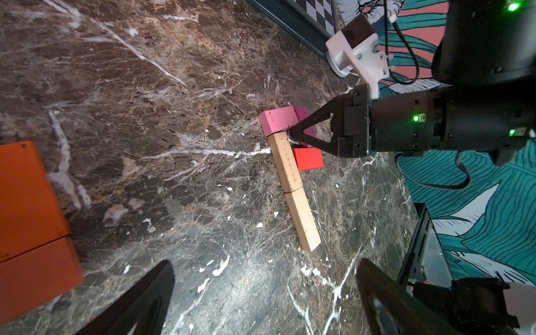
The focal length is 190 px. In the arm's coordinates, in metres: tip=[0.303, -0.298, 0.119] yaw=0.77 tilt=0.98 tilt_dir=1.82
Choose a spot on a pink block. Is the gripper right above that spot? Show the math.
Pink block: pixel (280, 119)
Where the gripper would land: (196, 252)
Gap right in the picture ≈ 0.091 m
Gap up in the picture ≈ 0.156 m
Picture right, in the arm's axes = (cos(yaw), sin(yaw)) = (cos(0.77), sin(0.77)) = (0.718, 0.696)
Picture up, in the arm's axes = (-sin(yaw), cos(yaw)) = (-0.696, 0.718)
Move = gap right * picture right + gap up * picture up = 0.091 * (0.718, 0.696) + 0.156 * (-0.696, 0.718) = (-0.043, 0.175) m
Goal = tip + move = (0.303, -0.298) + (-0.043, 0.175) = (0.260, -0.123) m
Length of the move = sqrt((-0.043)^2 + 0.175^2) = 0.180 m
Lined up (within 0.02 m)? 0.180 >= 0.02, so no
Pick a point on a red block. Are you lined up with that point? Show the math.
Red block: pixel (308, 156)
Where the gripper would land: (196, 252)
Gap right in the picture ≈ 0.143 m
Gap up in the picture ≈ 0.116 m
Picture right, in the arm's axes = (cos(yaw), sin(yaw)) = (cos(0.77), sin(0.77)) = (0.718, 0.696)
Picture up, in the arm's axes = (-sin(yaw), cos(yaw)) = (-0.696, 0.718)
Move = gap right * picture right + gap up * picture up = 0.143 * (0.718, 0.696) + 0.116 * (-0.696, 0.718) = (0.022, 0.183) m
Goal = tip + move = (0.303, -0.298) + (0.022, 0.183) = (0.325, -0.115) m
Length of the move = sqrt(0.022^2 + 0.183^2) = 0.184 m
Lined up (within 0.02 m)? 0.184 >= 0.02, so no
